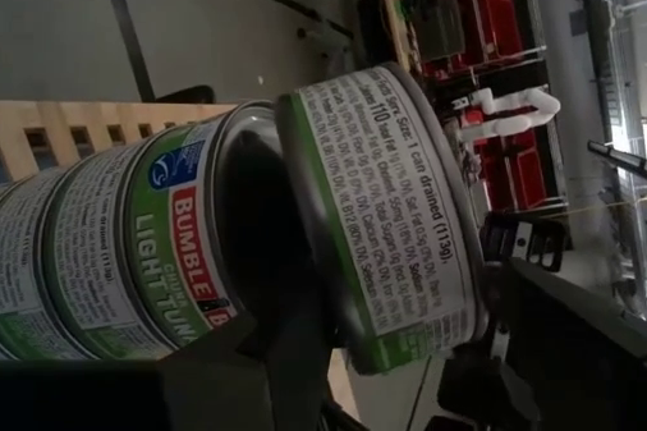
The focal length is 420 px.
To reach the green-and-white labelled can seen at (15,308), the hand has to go left.
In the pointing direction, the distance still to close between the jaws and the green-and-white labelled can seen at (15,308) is 1 centimetre.
